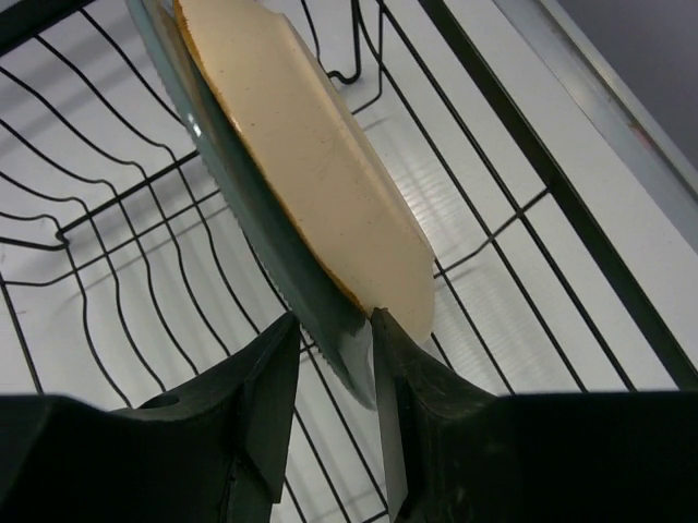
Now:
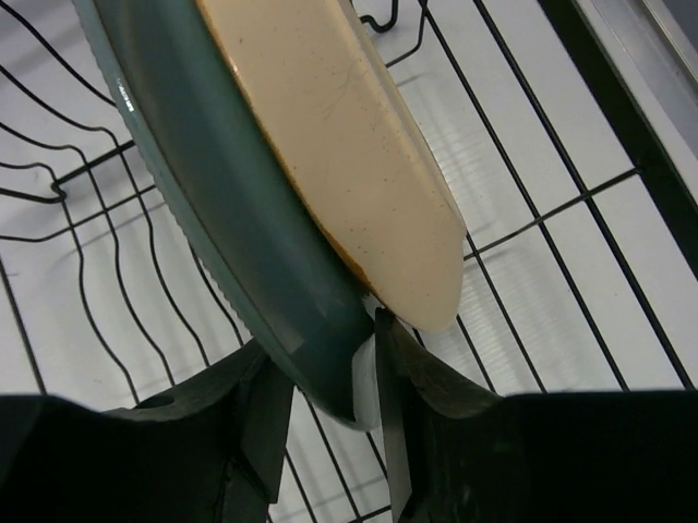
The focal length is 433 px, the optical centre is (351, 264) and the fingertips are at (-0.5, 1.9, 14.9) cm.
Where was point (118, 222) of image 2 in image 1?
[118, 265]
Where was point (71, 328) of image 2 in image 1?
[76, 364]
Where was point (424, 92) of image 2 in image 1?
[390, 133]
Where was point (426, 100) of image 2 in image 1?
[390, 141]
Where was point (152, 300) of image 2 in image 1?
[151, 333]
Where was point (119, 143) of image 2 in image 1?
[118, 192]
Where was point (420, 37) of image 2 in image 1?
[380, 87]
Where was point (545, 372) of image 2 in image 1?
[517, 377]
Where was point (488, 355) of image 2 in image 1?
[463, 366]
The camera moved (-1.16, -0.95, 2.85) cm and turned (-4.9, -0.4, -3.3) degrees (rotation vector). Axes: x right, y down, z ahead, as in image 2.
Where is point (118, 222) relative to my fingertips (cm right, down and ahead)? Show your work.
Same point in image 1: (118, 265)
Lens distortion: small
With the camera's turn undone = (118, 265) rotated by (4.9, 0.4, 3.3) degrees = (122, 215)
Disparity in y = 215 - 222 = -7 px, too small to triangulate
Depth by eye: about 31.6 cm
Right of the camera: about -17.2 cm
Down from the camera: about -3.1 cm
Offset = (right, down, depth) - fingertips = (-17.2, -3.1, 31.6) - (-0.5, 1.9, 14.9) = (-16.7, -5.0, 16.7) cm
Between the fingers? no
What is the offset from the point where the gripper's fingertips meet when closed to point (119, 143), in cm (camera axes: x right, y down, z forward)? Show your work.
Same point in image 1: (118, 192)
Lens distortion: small
With the camera's turn undone = (118, 192) rotated by (4.9, 0.4, 3.3) degrees = (123, 140)
Disparity in x = 123 - 119 = 4 px, too small to triangulate
Depth by eye: about 32.2 cm
Right of the camera: about -17.5 cm
Down from the camera: about -9.2 cm
Offset = (right, down, depth) - fingertips = (-17.5, -9.2, 32.2) - (-0.5, 1.9, 14.9) = (-17.0, -11.1, 17.3) cm
Between the fingers? no
